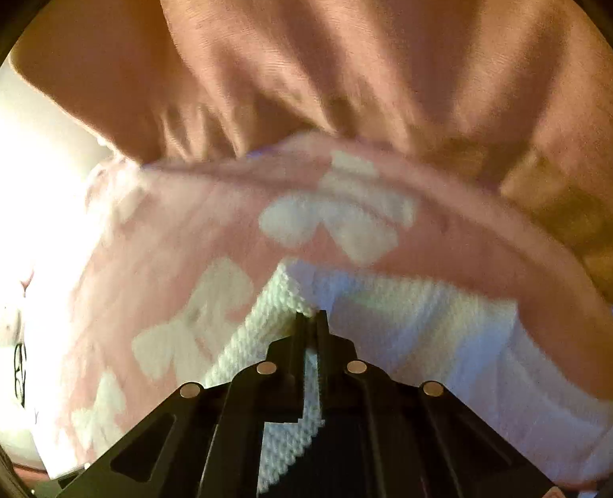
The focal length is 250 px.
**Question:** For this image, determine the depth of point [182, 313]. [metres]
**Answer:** 0.134

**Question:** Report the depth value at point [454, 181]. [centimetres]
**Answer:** 15.2

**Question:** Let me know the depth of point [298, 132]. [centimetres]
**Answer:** 20.7

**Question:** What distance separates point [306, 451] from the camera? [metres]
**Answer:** 0.080

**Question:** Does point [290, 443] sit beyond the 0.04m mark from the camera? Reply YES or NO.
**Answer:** YES

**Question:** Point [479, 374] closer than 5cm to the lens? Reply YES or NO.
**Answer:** NO

